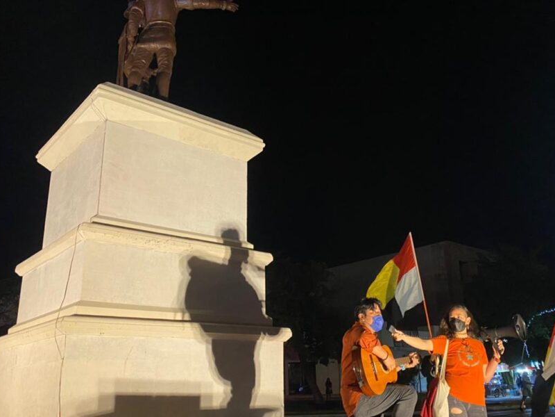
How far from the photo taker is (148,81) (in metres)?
6.50

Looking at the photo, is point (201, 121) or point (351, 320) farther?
point (351, 320)

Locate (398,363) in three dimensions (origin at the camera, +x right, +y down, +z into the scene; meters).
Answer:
(0.97, 1.24, 4.31)

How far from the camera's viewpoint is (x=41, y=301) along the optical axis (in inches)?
202

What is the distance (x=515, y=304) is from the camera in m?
30.1

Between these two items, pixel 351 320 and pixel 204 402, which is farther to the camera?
pixel 351 320

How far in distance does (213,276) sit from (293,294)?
24.2 m

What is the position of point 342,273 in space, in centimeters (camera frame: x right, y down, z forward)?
(507, 507, 4209)

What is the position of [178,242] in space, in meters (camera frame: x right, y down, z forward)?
(-0.91, 0.31, 4.96)

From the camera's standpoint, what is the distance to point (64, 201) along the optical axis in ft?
18.2

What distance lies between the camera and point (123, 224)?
4805 mm

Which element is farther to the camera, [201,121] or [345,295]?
[345,295]

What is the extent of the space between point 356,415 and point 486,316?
31.0 m

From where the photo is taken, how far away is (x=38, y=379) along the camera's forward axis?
440 centimetres

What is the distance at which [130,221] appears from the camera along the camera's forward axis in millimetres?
4898

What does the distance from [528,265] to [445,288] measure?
20.9 feet

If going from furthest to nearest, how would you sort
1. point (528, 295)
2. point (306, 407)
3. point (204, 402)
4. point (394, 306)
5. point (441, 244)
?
1. point (441, 244)
2. point (528, 295)
3. point (306, 407)
4. point (394, 306)
5. point (204, 402)

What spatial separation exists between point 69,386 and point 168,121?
103 inches

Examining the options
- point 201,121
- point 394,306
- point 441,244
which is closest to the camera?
point 201,121

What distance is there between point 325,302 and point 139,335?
3119 centimetres

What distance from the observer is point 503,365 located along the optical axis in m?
33.8

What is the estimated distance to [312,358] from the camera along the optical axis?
30521 mm

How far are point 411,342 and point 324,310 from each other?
87.1ft
